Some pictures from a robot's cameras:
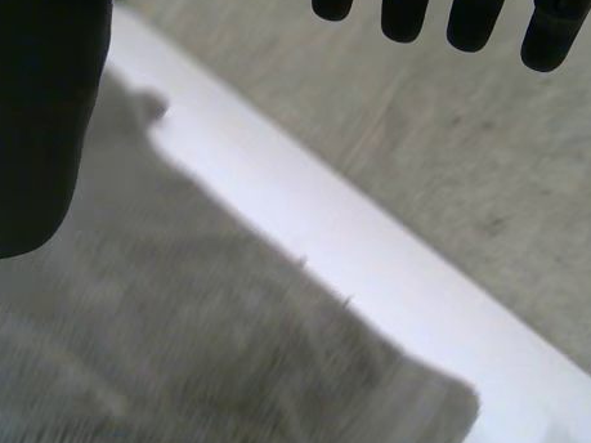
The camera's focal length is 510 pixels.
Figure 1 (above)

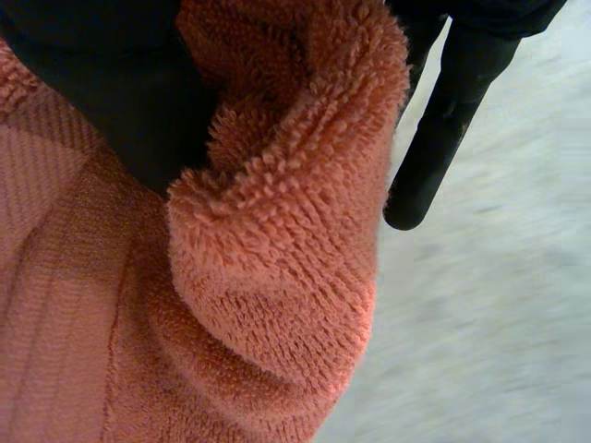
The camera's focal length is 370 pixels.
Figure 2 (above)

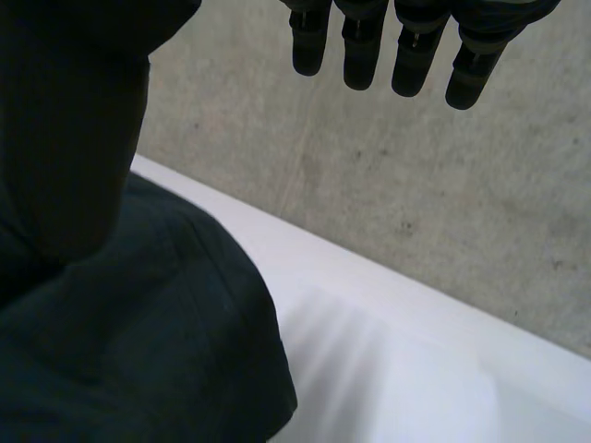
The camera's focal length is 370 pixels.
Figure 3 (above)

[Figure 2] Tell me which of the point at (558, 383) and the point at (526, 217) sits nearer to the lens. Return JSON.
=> {"value": "point at (558, 383)"}
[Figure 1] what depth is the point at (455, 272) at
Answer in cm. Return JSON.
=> {"value_cm": 62.6}
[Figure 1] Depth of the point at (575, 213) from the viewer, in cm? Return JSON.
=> {"value_cm": 55.9}
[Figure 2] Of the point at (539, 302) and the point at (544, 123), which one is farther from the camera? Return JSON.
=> {"value": "point at (544, 123)"}
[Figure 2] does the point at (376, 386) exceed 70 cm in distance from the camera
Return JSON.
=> {"value": false}
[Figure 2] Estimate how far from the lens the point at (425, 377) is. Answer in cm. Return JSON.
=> {"value_cm": 49.2}
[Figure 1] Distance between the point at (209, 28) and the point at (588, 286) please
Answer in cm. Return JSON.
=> {"value_cm": 67.4}
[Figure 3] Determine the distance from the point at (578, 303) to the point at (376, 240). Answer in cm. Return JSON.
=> {"value_cm": 28.5}
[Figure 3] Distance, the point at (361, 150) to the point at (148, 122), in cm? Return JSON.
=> {"value_cm": 43.7}
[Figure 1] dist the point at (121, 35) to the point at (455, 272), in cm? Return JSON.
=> {"value_cm": 59.9}
